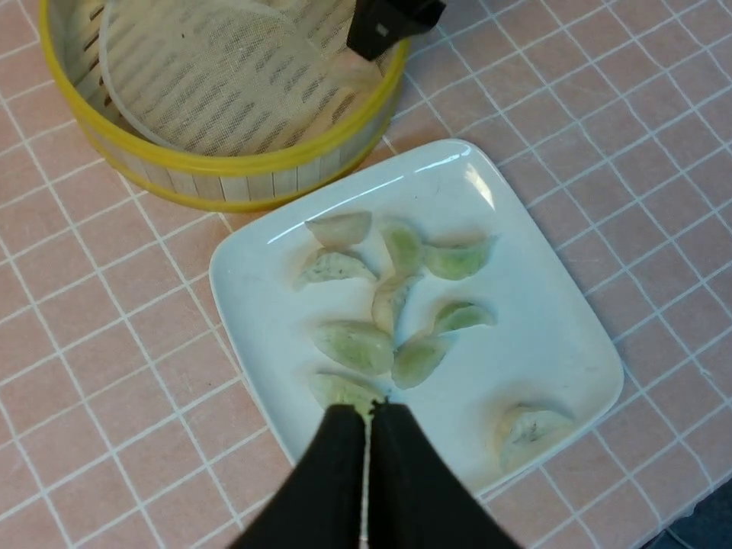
How far away from the viewer does point column 398, row 526 sit, in mm?
80 millimeters
From the camera's viewpoint, is point column 392, row 332 closer in than point column 559, row 96? Reply YES or NO.
YES
For this image, determine the depth of point column 390, row 343. Measure in mm.
470 millimeters
What's the depth to point column 165, row 351, in mm?
473 millimeters
